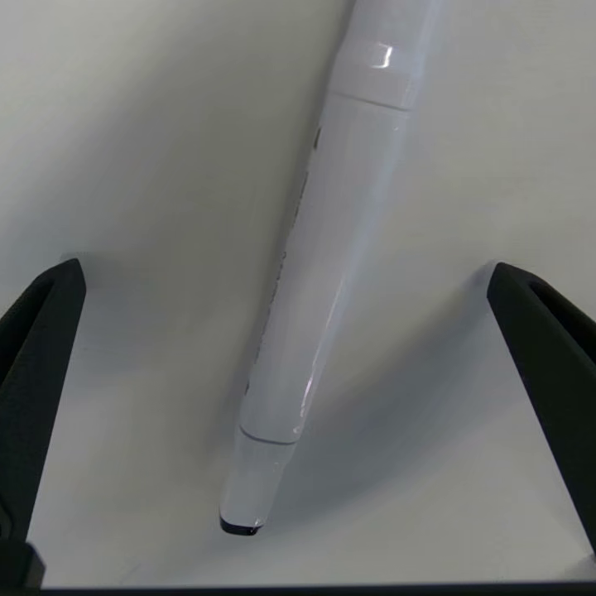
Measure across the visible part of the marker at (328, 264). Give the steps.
Real size: about 1.7 cm
Endpoints: (283, 252), (358, 273)
Apparent size = sqrt((358 - 283)^2 + (273 - 252)^2) = 78 px
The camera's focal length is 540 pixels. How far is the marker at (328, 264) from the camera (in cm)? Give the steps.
Depth = focal length * real size / apparent size = 540 * 1.7 / 78 = 11.8 cm
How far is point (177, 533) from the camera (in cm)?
16.8
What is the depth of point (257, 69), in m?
0.109
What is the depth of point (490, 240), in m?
0.126
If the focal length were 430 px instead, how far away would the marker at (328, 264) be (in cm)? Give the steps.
Depth = focal length * real size / apparent size = 430 * 1.7 / 78 = 9.4 cm
